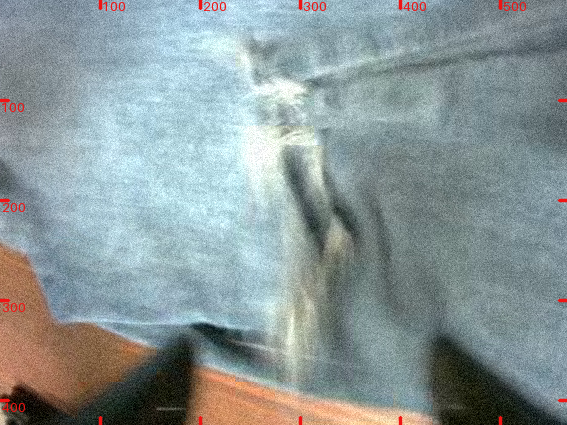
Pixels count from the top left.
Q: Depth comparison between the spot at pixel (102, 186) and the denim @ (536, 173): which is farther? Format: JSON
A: {"estimate": "spot at pixel (102, 186)"}
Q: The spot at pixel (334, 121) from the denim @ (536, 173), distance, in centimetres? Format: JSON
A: {"estimate_cm": 8.1}
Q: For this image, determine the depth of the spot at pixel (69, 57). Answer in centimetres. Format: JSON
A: {"estimate_cm": 23.7}
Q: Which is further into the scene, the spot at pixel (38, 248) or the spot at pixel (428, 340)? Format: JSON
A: {"estimate": "spot at pixel (38, 248)"}
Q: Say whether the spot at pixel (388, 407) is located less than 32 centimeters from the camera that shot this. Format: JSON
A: {"estimate": true}
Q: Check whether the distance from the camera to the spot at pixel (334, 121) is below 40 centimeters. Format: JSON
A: {"estimate": true}
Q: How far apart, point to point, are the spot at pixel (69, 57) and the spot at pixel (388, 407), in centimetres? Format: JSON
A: {"estimate_cm": 26.6}
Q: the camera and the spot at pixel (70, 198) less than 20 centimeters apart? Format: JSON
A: {"estimate": false}
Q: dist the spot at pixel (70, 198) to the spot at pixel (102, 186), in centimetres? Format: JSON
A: {"estimate_cm": 3.4}
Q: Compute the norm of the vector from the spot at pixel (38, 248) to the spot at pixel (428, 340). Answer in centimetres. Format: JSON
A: {"estimate_cm": 26.6}
